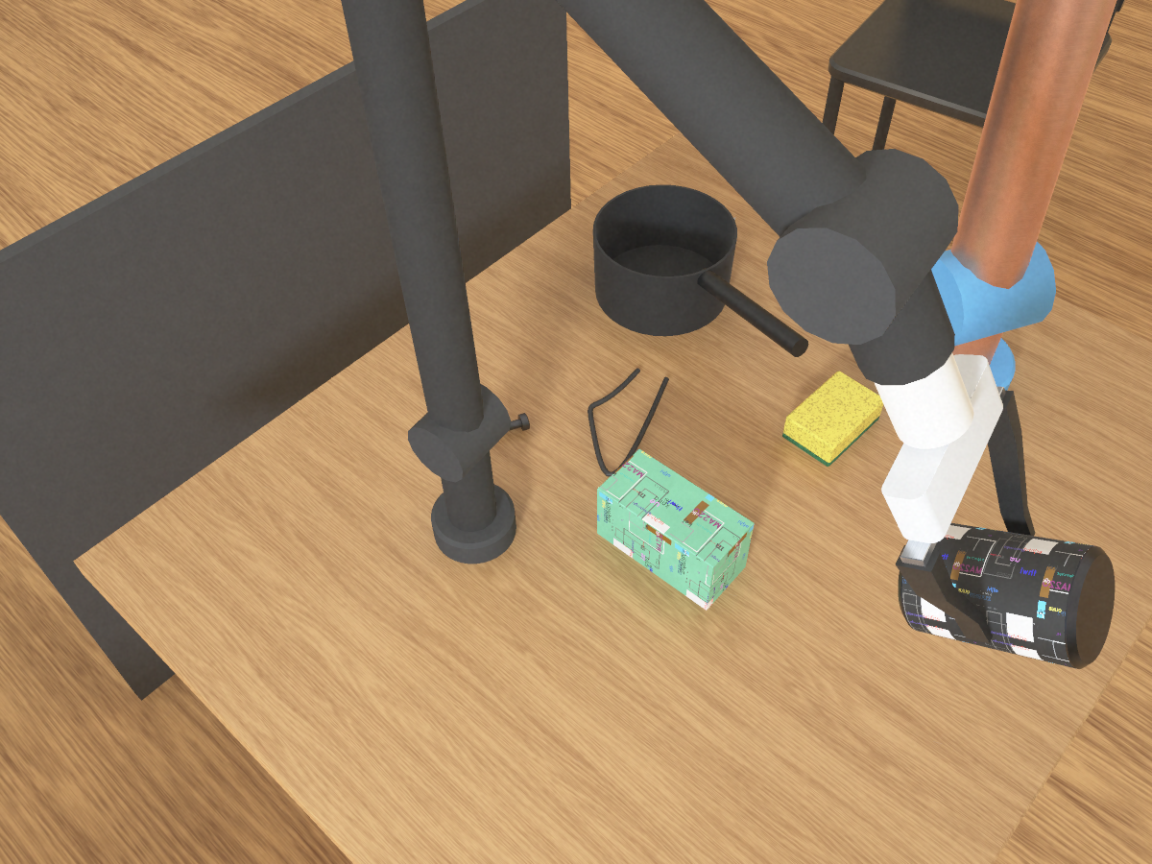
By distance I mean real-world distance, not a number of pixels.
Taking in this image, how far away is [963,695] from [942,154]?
6.427ft

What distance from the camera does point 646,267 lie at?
1.340m

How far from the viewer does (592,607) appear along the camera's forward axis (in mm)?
1032

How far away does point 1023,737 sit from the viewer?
3.087 feet

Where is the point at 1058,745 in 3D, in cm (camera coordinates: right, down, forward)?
(42.7, 27.7, 93.6)

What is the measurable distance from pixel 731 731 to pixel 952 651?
0.229m

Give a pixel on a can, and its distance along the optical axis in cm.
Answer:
(1023, 594), 62.2 cm

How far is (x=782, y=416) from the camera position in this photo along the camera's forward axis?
1.184 meters

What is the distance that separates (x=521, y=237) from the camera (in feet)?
6.025

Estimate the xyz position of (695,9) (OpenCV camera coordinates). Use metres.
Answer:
(0.055, -0.196, 0.490)

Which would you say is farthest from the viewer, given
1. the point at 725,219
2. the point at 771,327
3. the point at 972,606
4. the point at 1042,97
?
the point at 725,219

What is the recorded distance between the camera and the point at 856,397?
3.789 feet

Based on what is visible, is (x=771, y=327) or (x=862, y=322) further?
(x=771, y=327)

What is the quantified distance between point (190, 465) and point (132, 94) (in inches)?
68.56

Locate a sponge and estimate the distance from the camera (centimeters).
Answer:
[832,418], 113.7 centimeters

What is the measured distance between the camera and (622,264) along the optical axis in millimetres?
1344

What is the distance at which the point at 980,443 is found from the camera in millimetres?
590

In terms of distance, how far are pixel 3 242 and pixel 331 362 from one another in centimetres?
129.6
